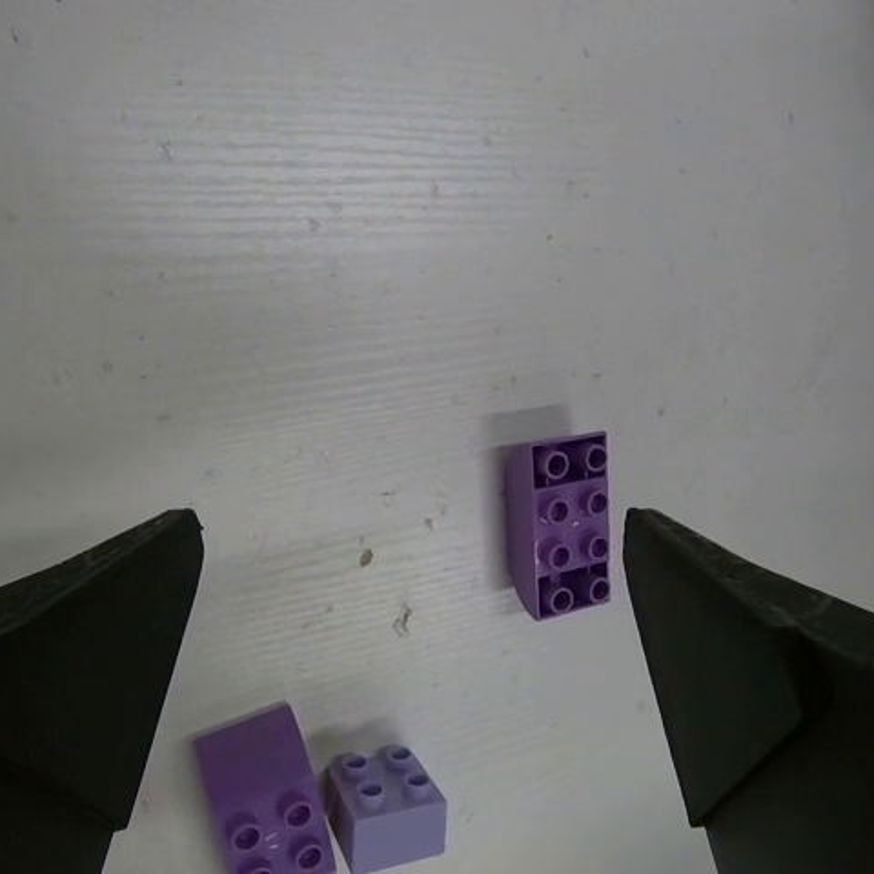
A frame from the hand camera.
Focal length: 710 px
Q1. Sideways move to line up with the small purple lego at x=386, y=809, please.
A1. left 0.009m

